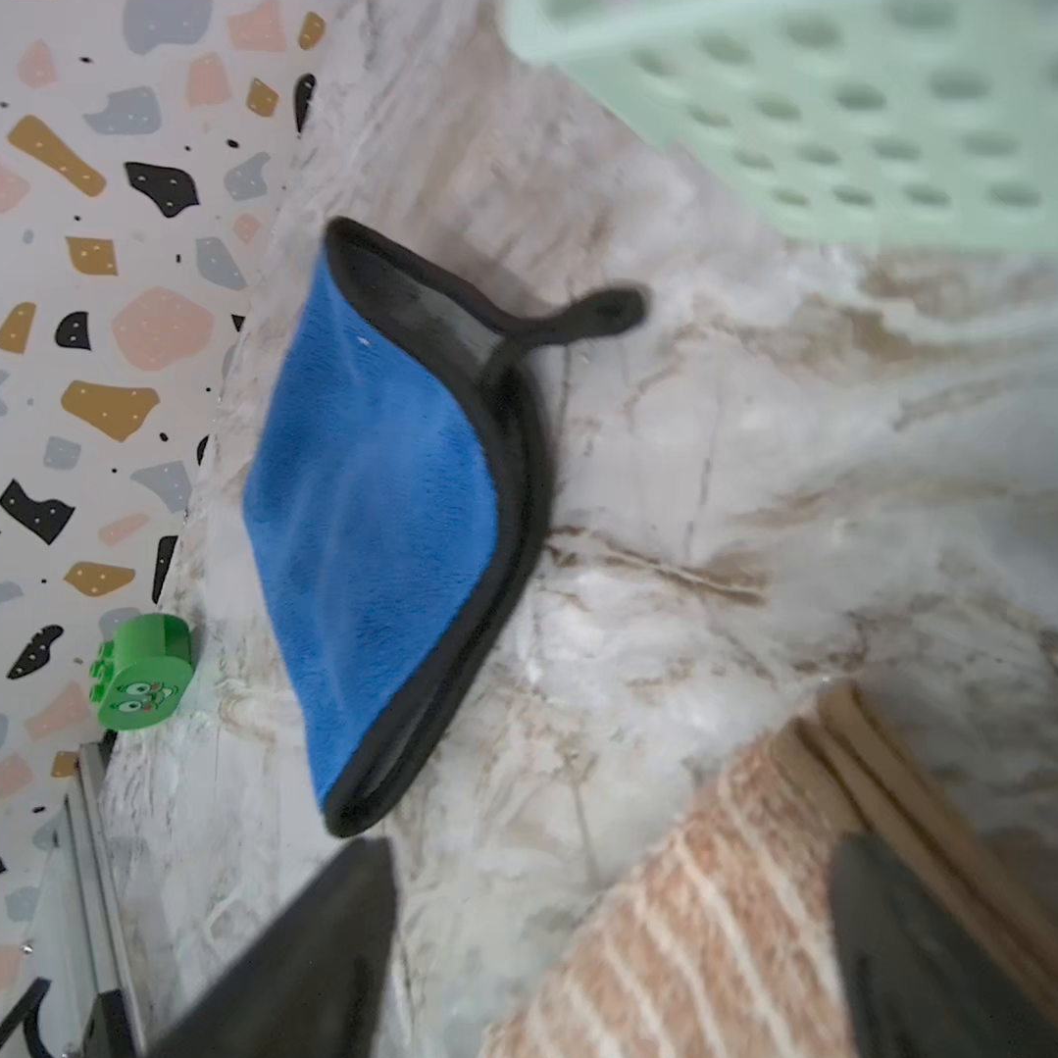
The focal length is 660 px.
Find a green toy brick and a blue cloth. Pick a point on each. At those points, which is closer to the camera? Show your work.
Green toy brick: pixel (144, 672), depth ≈ 37.1 cm
Blue cloth: pixel (380, 522), depth ≈ 23.2 cm
Depths: 23.2 < 37.1
Closer: blue cloth
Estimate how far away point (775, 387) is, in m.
0.16
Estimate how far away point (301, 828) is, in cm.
27.4
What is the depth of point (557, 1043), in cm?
15.1
